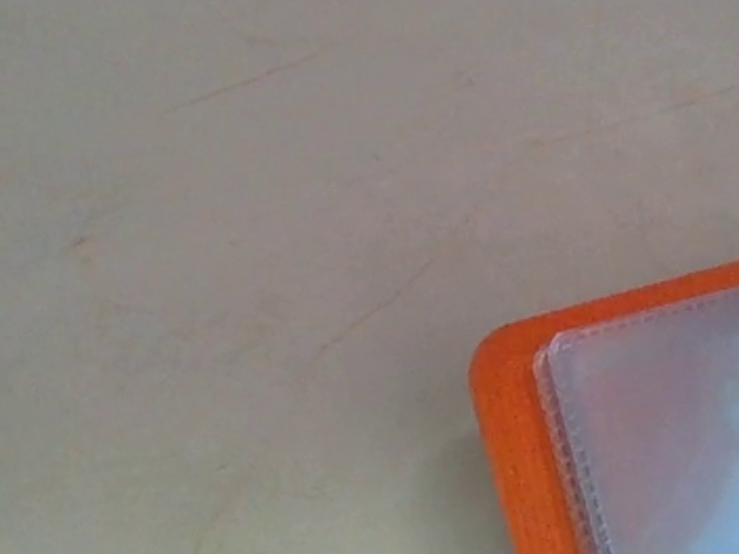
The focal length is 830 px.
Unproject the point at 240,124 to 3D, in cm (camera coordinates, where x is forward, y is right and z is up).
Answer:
(14.6, -2.2, 2.6)

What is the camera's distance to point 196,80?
0.15 metres

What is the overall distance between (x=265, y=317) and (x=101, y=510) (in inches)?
1.66

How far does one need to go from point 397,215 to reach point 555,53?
0.04 m

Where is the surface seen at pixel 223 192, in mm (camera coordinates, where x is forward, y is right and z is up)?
(145, -25, 14)

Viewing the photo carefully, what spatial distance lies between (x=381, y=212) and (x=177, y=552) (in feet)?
0.22

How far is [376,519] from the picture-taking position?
0.14m

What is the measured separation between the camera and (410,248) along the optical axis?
0.14m

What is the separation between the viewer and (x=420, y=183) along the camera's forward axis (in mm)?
143

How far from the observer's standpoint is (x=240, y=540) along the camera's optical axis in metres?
0.14

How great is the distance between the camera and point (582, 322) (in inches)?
5.36

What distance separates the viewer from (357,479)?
13.8 cm

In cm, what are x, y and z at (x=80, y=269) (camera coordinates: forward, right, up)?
(14.6, -4.9, 0.1)

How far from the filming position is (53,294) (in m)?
0.15

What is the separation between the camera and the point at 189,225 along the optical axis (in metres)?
0.14

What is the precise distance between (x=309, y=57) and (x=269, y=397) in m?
0.06

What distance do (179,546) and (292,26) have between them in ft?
0.30

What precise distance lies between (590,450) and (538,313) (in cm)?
2.4
